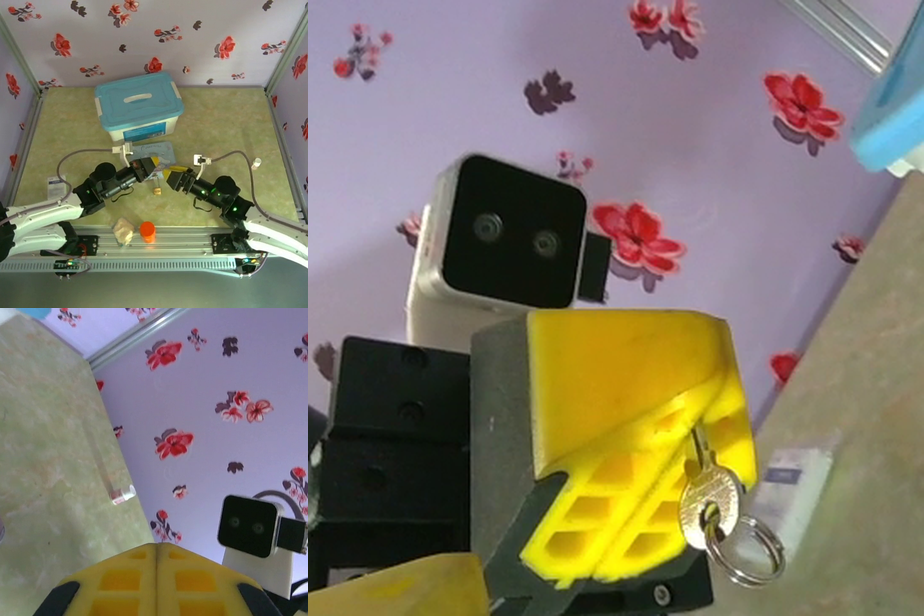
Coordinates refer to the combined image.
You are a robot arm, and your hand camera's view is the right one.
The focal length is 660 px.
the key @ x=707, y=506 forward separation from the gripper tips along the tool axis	0.025 metres
